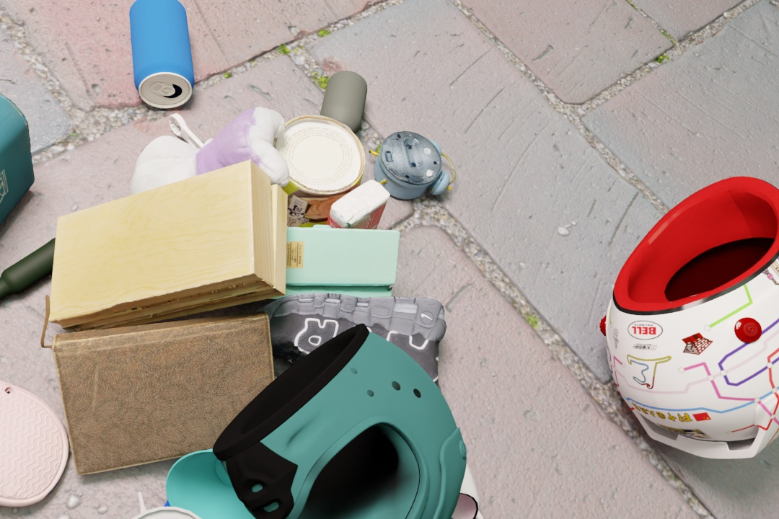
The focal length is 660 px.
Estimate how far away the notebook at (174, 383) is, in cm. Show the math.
Edge pixels: (62, 402), (273, 377)
Physical size ≈ 21.4 cm
Size in pixels = √((273 − 62)² + (402 − 377)²) = 212 px
Depth = focal length × physical size ÷ size in pixels = 660 × 21.4 ÷ 212 = 66.6 cm
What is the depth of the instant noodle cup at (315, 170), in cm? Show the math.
Edge pixels: (319, 115), (319, 223)
Physical size ≈ 13.9 cm
Size in pixels = 223 − 115 = 108 px
Depth = focal length × physical size ÷ size in pixels = 660 × 13.9 ÷ 108 = 84.9 cm
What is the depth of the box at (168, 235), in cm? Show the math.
Edge pixels: (52, 273), (286, 223)
Physical size ≈ 25.4 cm
Size in pixels = √((286 − 52)² + (273 − 223)²) = 239 px
Depth = focal length × physical size ÷ size in pixels = 660 × 25.4 ÷ 239 = 70.1 cm
